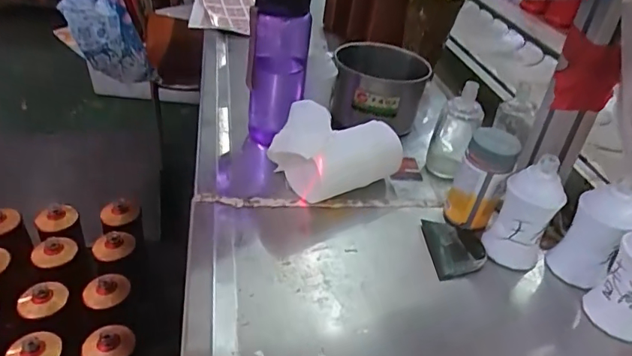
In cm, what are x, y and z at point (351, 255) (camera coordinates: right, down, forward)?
(3.7, 8.0, 50.1)

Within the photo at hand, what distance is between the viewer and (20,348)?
2.772 feet

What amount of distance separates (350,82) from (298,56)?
0.260 ft

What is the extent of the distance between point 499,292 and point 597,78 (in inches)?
9.25

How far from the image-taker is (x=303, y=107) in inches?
23.24

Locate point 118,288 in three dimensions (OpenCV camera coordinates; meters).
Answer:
(-0.374, 0.209, 0.924)

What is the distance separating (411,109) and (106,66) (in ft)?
2.977

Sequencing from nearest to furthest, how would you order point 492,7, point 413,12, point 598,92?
1. point 598,92
2. point 413,12
3. point 492,7

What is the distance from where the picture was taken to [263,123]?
0.667m

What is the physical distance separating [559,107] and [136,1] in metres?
1.456

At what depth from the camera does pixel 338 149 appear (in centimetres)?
55.3

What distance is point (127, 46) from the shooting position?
1254 millimetres

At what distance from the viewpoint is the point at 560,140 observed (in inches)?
20.95

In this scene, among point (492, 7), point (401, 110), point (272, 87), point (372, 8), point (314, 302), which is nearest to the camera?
point (314, 302)

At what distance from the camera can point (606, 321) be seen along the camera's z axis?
0.458 m

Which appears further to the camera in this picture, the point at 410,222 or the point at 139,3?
the point at 139,3

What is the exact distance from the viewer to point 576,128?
519 millimetres

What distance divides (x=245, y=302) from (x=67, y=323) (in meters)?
0.648

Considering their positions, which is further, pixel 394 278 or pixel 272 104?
pixel 272 104

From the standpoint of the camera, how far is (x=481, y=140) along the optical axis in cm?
51.7

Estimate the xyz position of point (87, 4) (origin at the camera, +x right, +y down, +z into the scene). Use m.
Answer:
(-0.529, -0.403, 1.134)

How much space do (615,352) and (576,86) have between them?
25.4cm

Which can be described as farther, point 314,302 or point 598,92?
point 598,92
